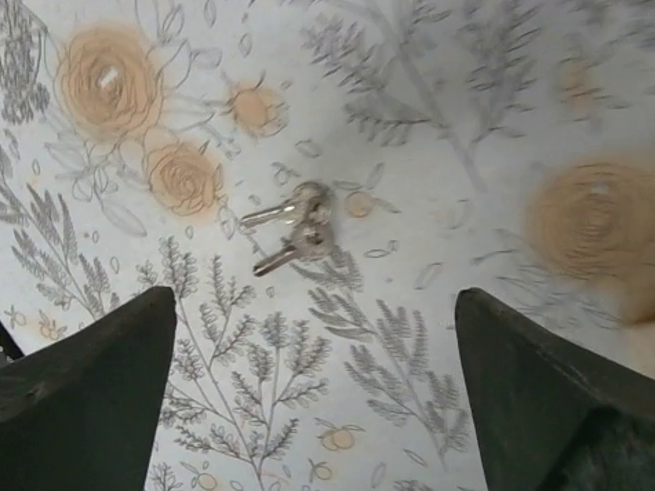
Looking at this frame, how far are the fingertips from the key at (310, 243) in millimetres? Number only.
66
